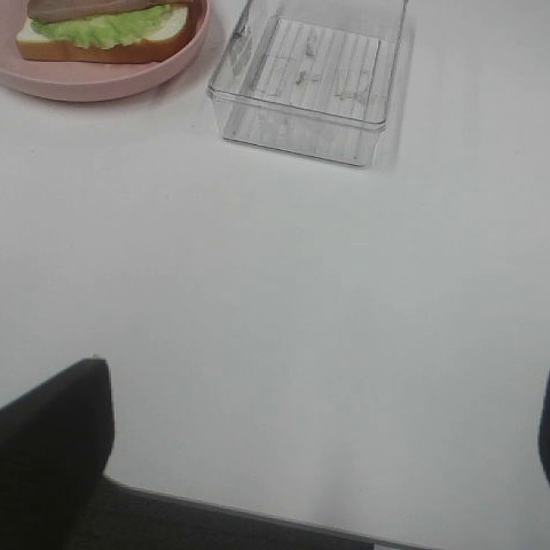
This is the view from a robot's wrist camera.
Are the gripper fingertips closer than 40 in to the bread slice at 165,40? Yep
